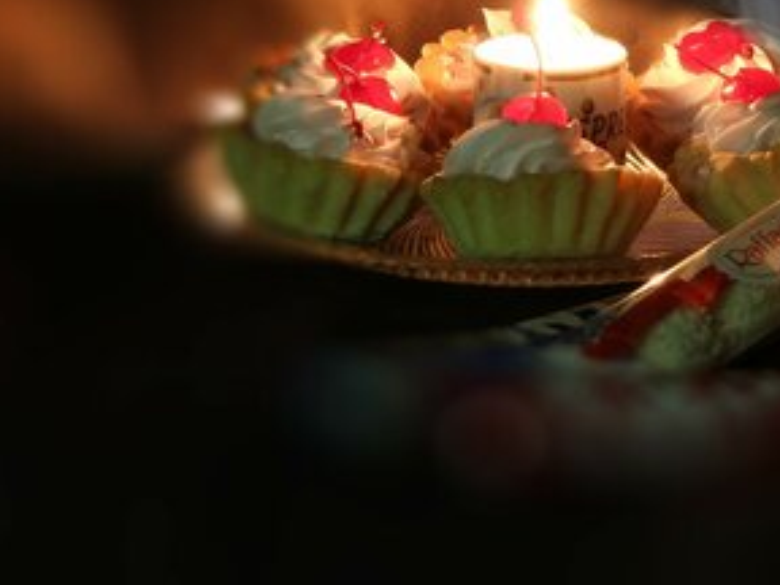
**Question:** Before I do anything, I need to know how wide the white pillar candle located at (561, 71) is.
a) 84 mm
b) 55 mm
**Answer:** b)

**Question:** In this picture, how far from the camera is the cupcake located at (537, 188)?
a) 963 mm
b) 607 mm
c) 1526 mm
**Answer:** a)

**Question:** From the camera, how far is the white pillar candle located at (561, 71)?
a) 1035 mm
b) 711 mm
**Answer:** a)

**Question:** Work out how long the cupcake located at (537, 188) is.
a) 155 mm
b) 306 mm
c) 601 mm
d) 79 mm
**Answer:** d)

